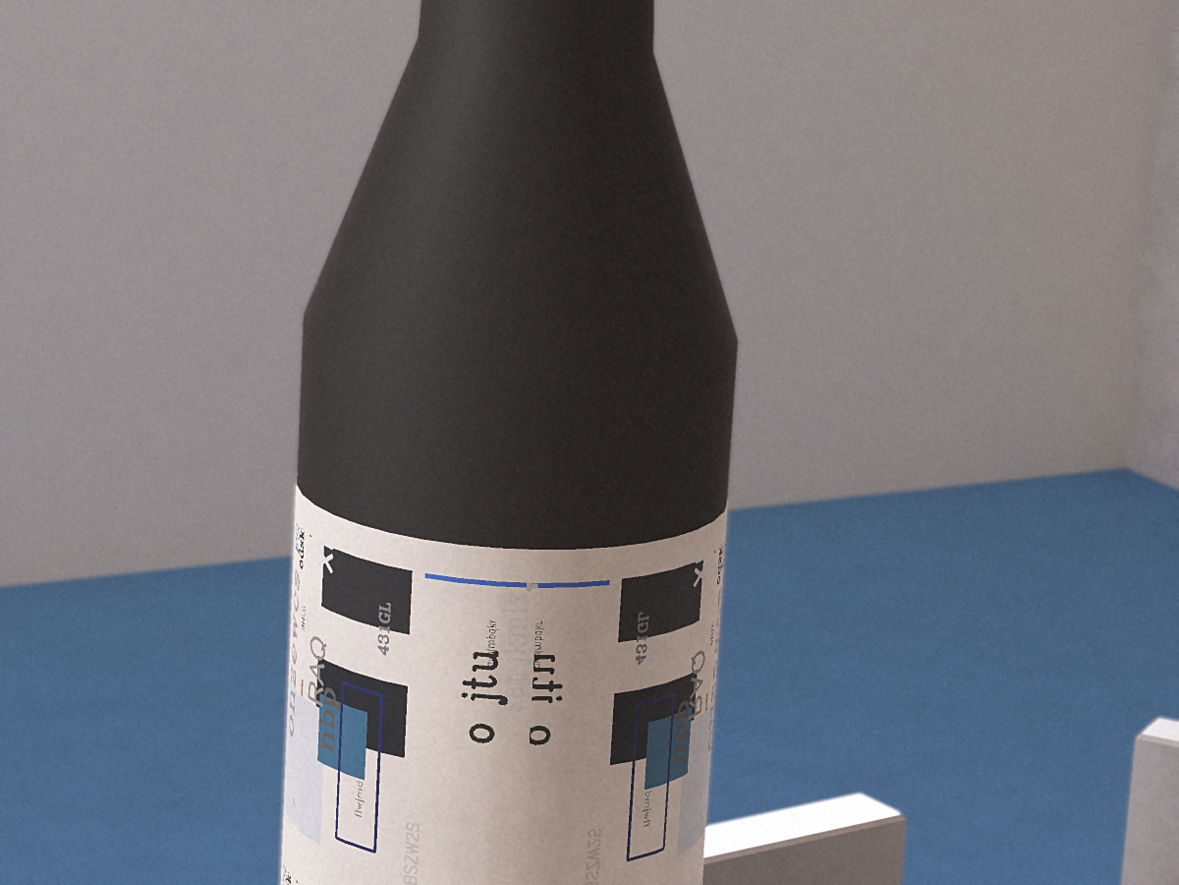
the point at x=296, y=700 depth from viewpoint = 0.54 m.
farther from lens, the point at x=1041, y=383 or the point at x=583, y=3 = The point at x=1041, y=383.
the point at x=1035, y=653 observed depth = 4.24 m.
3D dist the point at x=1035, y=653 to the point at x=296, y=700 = 3.75 m.
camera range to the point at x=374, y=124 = 4.36 m.
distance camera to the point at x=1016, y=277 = 4.86 m.
